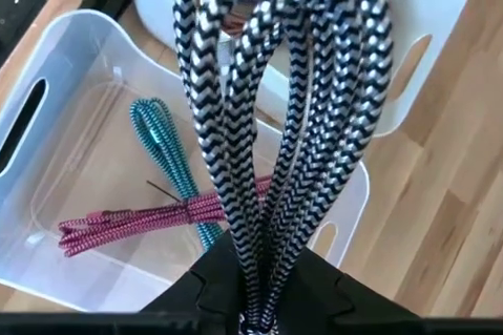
Which direction, left or right, aligns the end effector with the white plastic bin located at 80,169? -> Left.
How far forward along the approach axis does the white plastic bin located at 80,169 sit relative to the gripper's fingertips in cm? -> That'd be 12.2 cm.
